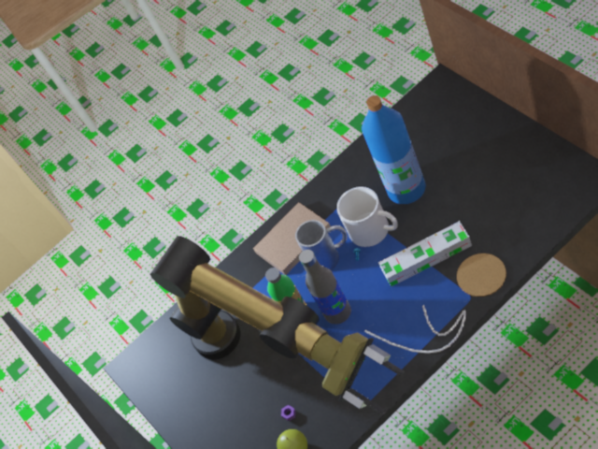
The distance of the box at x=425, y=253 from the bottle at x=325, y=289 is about 0.25 m.
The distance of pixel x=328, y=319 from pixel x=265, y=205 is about 1.12 m.
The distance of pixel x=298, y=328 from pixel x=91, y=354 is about 1.39 m.
